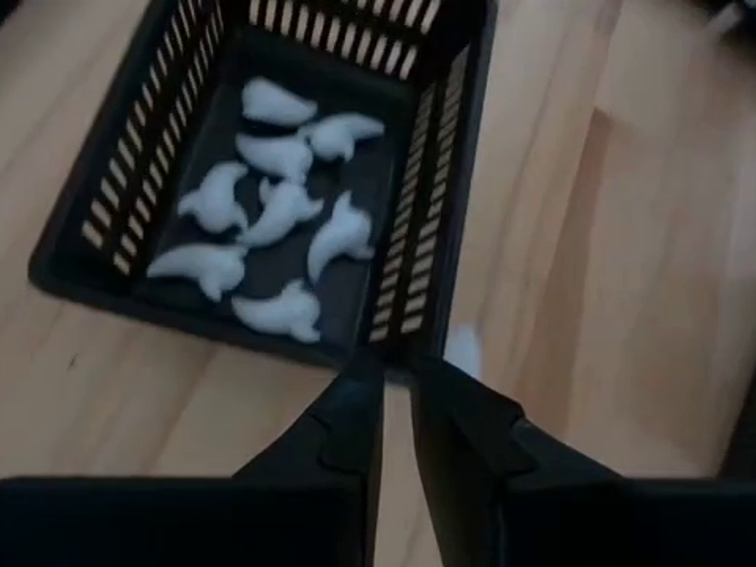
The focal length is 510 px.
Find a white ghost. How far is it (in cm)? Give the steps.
Pixel: (205, 262)
Endpoints: (148, 269), (243, 275)
Apparent size = √((243 - 148)² + (275 - 269)²) = 95 px
Actual size ≈ 3.3 cm
Depth = focal length · actual size / apparent size = 510 · 3.3 / 95 = 17.7 cm
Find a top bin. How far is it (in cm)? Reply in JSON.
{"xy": [383, 57], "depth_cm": 22.2}
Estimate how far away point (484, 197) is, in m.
0.23
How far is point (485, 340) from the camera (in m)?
0.21
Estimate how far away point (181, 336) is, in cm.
18.5
